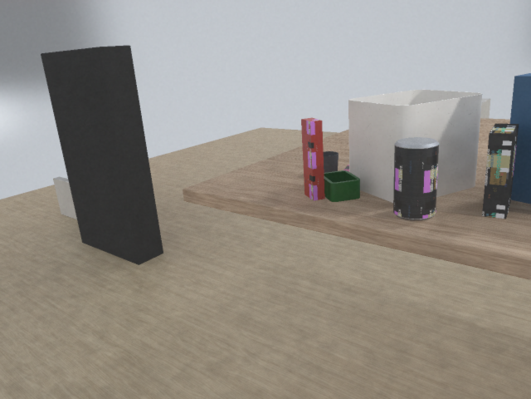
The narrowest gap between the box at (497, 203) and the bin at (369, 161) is 2.5 inches.
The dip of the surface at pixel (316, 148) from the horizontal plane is 90 deg.
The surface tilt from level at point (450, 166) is 90 deg.
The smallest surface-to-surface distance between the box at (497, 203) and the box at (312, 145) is 10.6 inches.
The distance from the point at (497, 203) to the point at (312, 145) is 12.3 inches.
